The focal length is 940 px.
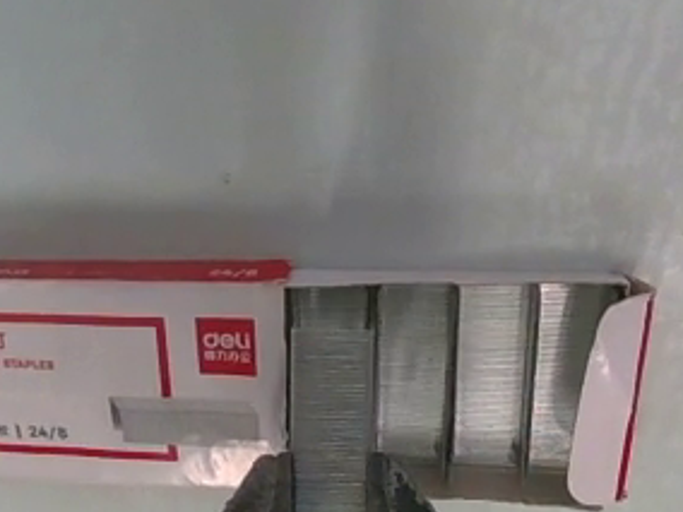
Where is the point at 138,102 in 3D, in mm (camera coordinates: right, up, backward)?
(-33, 25, -157)

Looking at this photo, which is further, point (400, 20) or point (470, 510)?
point (470, 510)

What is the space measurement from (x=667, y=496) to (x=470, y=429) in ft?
0.128

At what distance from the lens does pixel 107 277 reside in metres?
0.156

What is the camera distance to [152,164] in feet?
0.524

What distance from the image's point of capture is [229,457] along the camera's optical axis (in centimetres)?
16.1

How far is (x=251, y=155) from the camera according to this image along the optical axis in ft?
0.515

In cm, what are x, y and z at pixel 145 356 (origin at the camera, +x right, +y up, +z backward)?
(-3.3, -1.7, -15.7)

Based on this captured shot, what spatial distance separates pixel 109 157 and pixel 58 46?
19 millimetres

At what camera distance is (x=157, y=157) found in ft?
0.522

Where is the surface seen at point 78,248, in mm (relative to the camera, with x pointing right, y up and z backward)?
(-46, 1, -166)

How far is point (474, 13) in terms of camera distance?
14.6 cm

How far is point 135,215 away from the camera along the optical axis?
6.40 inches

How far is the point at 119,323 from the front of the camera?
157 millimetres

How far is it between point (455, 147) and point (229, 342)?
0.048 m

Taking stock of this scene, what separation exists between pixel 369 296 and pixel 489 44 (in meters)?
0.043

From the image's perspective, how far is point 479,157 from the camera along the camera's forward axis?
15.2cm

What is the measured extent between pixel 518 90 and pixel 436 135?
0.014 metres
